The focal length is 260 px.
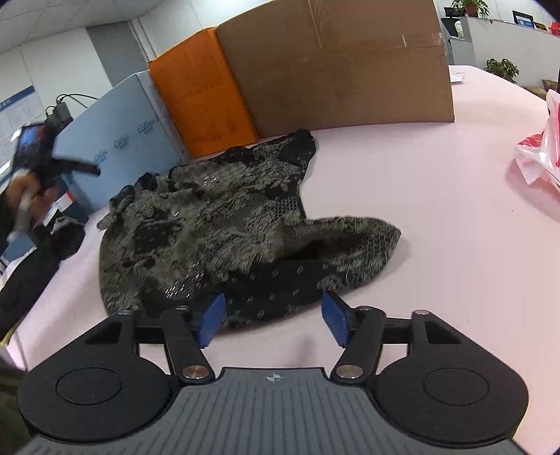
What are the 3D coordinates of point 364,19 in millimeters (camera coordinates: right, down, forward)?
(137, -321, 271)

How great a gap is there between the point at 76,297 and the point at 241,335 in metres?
0.290

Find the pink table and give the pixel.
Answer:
(438, 182)

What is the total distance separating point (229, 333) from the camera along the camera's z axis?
0.579 feet

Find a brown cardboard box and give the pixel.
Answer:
(343, 67)

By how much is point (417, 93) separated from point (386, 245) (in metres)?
0.295

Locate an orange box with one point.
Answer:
(203, 102)

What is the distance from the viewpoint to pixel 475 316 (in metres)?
0.116

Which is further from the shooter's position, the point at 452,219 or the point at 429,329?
the point at 452,219

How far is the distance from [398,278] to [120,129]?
0.606m

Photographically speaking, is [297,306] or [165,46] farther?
[165,46]

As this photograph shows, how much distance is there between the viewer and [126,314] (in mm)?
82

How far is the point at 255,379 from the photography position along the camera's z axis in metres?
0.055

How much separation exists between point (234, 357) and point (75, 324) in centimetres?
23.8

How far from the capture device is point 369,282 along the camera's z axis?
167 millimetres

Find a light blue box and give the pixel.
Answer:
(116, 140)

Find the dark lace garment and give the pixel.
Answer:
(217, 224)

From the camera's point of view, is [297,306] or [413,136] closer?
[297,306]

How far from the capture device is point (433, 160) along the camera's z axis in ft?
0.794

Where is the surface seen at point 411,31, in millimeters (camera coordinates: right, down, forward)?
(202, -295, 252)

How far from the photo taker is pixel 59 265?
1.381ft

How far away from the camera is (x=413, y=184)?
8.84 inches
